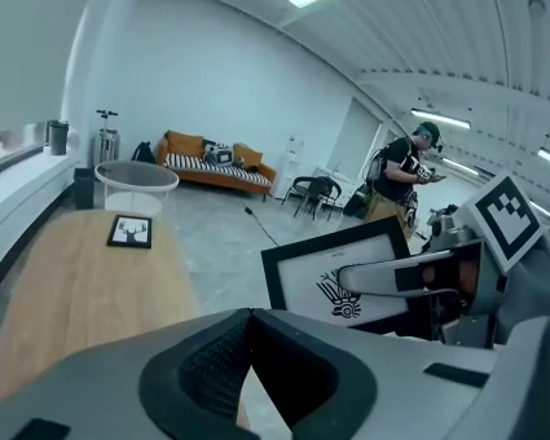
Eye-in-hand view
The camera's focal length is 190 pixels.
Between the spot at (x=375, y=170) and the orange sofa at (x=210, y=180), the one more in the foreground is the spot at (x=375, y=170).
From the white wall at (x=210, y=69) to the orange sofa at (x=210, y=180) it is one hundred seventy-six centimetres.
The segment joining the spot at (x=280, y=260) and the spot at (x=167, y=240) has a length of seventy centimetres.
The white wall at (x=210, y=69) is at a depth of two hundred forty-one centimetres.
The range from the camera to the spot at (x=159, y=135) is two hundred fifty-three centimetres.
